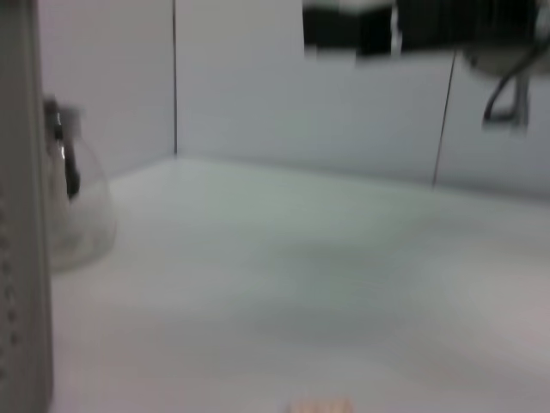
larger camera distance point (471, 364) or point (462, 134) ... Point (462, 134)
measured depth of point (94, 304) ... 37 centimeters
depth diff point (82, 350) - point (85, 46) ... -27 centimeters
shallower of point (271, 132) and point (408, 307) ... Point (408, 307)
